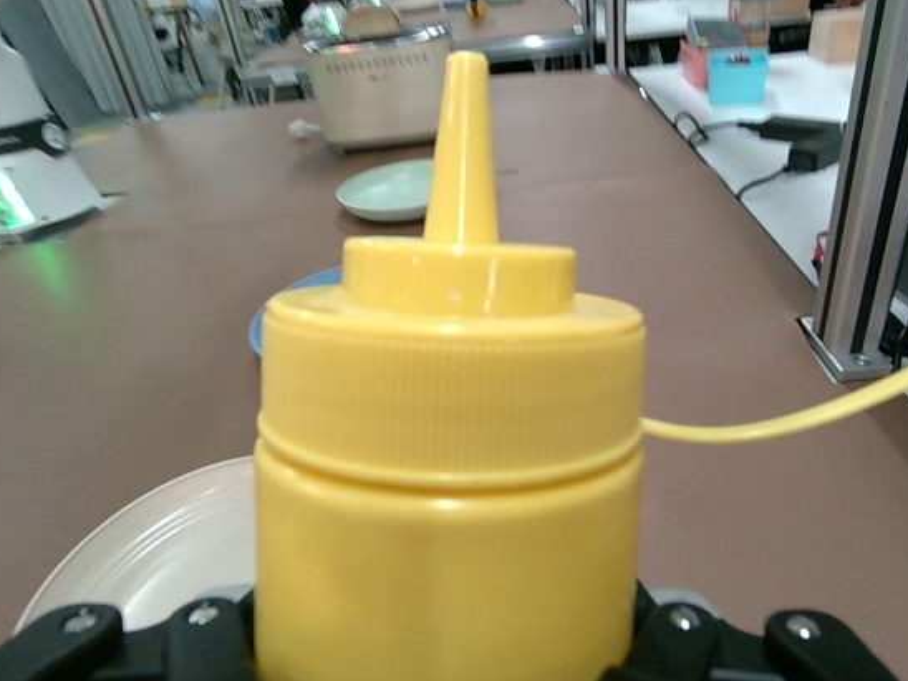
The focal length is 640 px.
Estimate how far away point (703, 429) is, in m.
0.43
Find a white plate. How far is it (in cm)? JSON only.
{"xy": [390, 193], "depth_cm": 90.9}
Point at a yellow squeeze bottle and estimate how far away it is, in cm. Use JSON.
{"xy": [448, 449], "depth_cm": 7.3}
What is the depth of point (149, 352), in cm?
61.8
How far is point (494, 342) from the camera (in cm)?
7.3
